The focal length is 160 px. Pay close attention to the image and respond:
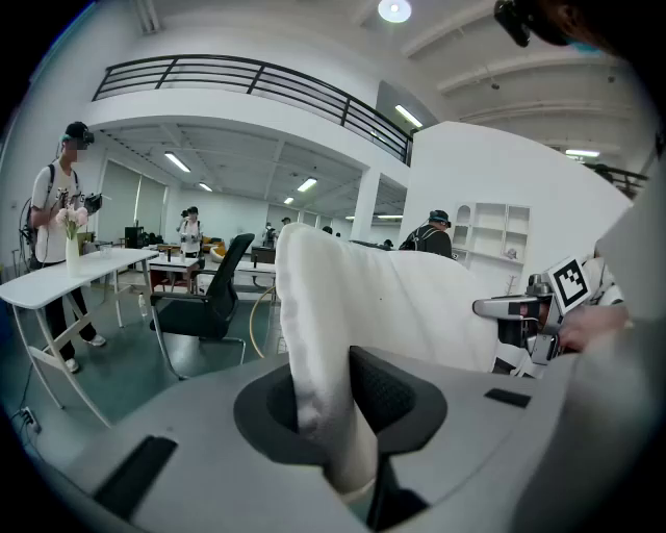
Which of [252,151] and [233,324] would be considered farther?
[252,151]

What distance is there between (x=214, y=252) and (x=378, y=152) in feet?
19.08

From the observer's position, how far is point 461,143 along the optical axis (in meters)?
1.68

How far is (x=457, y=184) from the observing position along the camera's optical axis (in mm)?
1835

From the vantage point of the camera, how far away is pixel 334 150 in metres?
2.01

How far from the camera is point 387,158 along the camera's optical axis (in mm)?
2407

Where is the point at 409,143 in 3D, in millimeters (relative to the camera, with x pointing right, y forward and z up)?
(1620, 2729, 2749)

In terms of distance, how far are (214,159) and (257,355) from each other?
4.62 meters

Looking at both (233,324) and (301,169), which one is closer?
(233,324)

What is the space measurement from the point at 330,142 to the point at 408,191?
1.74 metres

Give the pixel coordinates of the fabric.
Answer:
(323, 343)

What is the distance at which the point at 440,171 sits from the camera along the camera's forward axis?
2083mm

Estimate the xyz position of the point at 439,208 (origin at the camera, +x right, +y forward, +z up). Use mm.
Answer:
(1626, 2114, 930)

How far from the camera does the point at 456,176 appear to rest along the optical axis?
72.41 inches

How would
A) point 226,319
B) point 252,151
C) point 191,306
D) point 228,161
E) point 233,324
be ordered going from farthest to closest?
point 228,161
point 252,151
point 233,324
point 226,319
point 191,306

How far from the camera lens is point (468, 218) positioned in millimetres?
1657

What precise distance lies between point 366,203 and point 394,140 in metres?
1.69

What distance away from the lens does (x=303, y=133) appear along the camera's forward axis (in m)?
1.75
